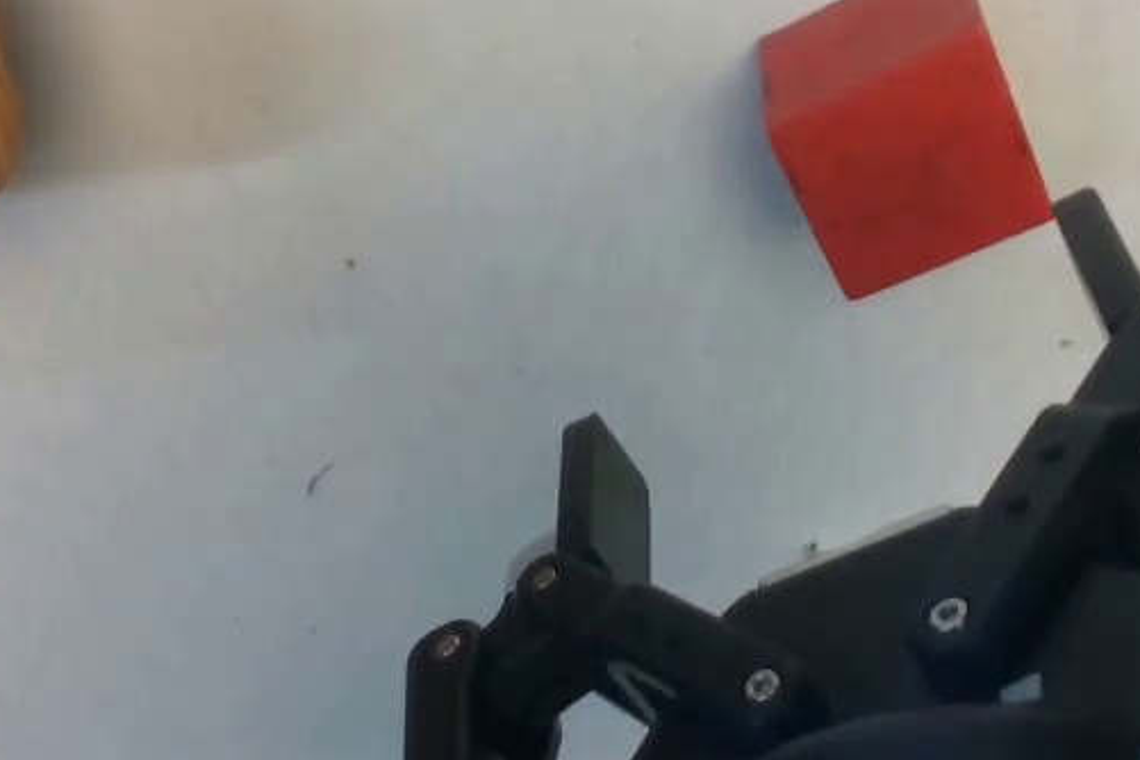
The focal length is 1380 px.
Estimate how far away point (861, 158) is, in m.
0.297
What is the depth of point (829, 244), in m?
0.311
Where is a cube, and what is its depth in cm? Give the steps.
Position in the image: (911, 124)
Edges: (786, 171), (1007, 81)
Apparent size = √((1007 − 786)² + (171 − 81)²) = 239 px
Physical size ≈ 4.8 cm
Distance = focal length × physical size ÷ apparent size = 1380 × 4.8 ÷ 239 = 27.7 cm
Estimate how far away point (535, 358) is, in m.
0.398
